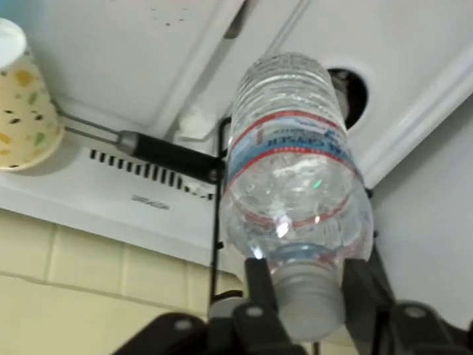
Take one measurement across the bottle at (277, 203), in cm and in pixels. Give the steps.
Actual size ≈ 5.9 cm
Opposite edges: (221, 221), (362, 177)
Size in pixels = √((362 - 221)² + (221 - 177)²) = 148 px
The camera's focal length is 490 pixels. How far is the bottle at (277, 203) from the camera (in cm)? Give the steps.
Distance from the camera = focal length × actual size / size in pixels = 490 × 5.9 / 148 = 19.5 cm
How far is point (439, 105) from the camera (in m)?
0.60
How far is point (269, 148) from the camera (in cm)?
19.6
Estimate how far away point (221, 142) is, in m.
0.57
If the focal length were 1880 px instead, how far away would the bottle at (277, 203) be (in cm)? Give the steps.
Distance from the camera = focal length × actual size / size in pixels = 1880 × 5.9 / 148 = 74.9 cm
